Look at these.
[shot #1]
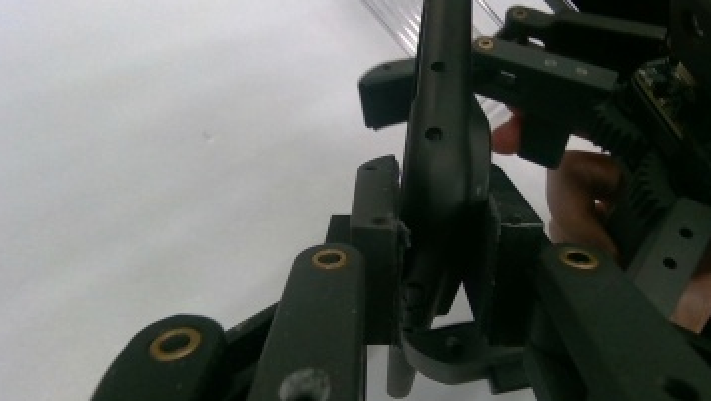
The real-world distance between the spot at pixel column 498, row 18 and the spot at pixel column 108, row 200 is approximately 35.3 cm.
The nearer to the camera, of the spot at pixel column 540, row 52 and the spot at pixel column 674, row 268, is the spot at pixel column 674, row 268.
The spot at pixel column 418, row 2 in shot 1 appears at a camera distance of 35.5 cm.
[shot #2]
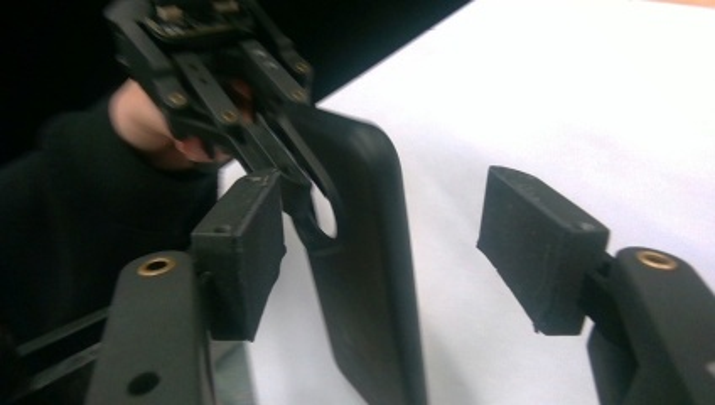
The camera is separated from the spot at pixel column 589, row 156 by 27.9 cm.
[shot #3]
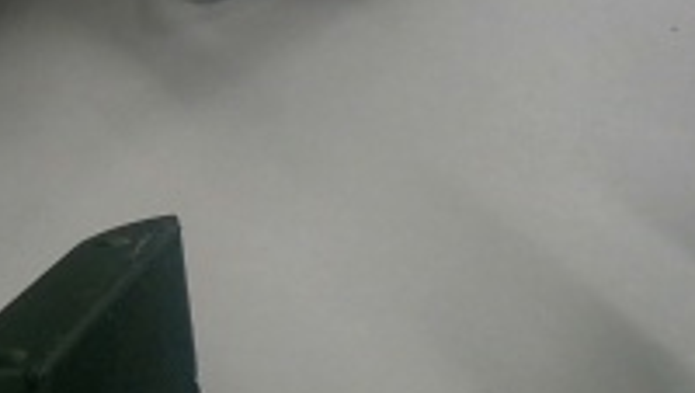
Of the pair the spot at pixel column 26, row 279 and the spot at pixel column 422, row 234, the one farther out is the spot at pixel column 26, row 279.
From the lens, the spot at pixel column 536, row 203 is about 15.1 cm away.
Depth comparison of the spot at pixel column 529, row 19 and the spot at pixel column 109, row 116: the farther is the spot at pixel column 109, row 116.
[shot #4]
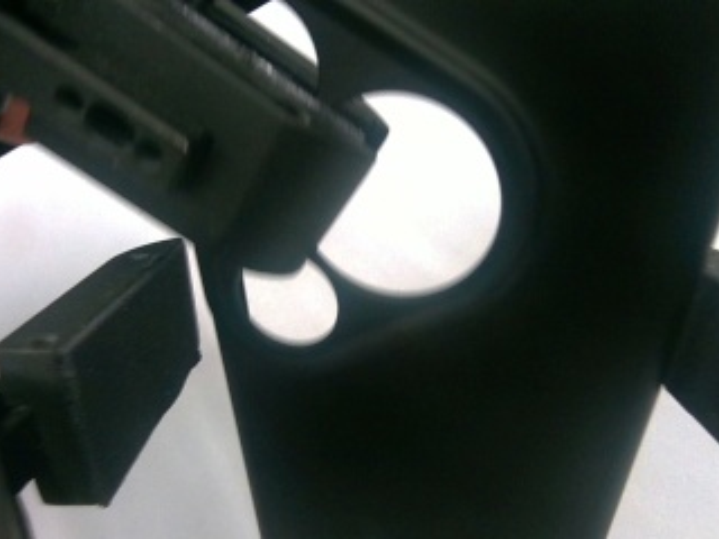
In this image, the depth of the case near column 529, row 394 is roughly 8.0 cm.
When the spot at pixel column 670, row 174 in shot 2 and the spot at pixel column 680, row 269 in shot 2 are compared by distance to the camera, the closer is the spot at pixel column 680, row 269 in shot 2.
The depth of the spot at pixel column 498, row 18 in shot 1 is 39.2 cm.
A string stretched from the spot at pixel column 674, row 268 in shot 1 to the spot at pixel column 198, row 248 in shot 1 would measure 19.1 cm.
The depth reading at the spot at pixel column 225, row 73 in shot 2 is 18.9 cm.
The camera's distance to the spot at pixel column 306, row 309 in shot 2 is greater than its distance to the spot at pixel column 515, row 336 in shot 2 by 8.0 cm.
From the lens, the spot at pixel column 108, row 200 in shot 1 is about 20.7 cm away.
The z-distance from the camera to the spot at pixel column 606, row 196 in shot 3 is 14.6 cm.
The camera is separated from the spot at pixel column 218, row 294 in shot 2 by 7.2 cm.
